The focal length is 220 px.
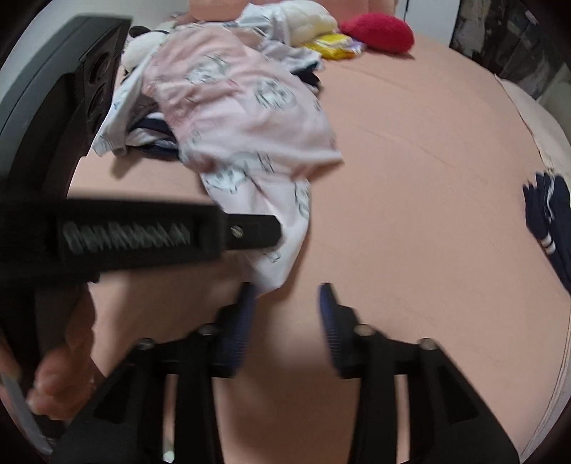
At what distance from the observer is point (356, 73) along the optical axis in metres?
0.241

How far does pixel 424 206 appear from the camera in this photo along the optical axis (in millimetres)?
146

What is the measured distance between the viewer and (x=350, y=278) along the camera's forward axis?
0.420 ft

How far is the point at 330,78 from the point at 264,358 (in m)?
0.314

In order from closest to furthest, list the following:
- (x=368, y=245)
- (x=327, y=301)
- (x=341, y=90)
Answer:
(x=327, y=301) < (x=368, y=245) < (x=341, y=90)

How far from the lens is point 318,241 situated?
139mm

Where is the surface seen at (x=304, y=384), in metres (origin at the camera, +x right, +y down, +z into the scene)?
(0.011, 0.083, 0.104)

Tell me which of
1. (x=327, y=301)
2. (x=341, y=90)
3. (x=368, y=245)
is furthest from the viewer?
(x=341, y=90)

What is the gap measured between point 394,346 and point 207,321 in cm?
10.5

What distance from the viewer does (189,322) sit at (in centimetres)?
12.2

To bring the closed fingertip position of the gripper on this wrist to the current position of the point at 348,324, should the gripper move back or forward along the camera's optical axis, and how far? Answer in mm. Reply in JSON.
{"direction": "back", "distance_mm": 50}

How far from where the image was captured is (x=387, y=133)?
181 mm

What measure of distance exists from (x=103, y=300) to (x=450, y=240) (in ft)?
0.912

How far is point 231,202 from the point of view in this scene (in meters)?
0.123

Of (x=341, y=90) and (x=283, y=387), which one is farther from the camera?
(x=341, y=90)

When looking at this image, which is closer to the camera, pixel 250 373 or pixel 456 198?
pixel 250 373

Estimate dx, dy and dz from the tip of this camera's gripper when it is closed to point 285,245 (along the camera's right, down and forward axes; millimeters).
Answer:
(-1, -32, -11)

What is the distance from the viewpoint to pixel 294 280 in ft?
0.427

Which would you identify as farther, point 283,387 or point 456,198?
point 456,198

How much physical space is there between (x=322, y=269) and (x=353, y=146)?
4.45 inches

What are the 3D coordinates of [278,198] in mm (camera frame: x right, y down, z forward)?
(-4, -23, 129)

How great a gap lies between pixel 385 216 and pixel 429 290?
6.0cm

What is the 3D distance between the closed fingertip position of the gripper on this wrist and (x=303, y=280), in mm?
15

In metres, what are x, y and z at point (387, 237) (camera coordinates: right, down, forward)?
(0.069, 0.000, 0.137)

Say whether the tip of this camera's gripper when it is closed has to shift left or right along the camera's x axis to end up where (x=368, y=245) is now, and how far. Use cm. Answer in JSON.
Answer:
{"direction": "right", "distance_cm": 5.3}

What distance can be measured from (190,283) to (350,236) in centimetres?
10.8

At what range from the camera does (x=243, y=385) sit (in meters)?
0.105
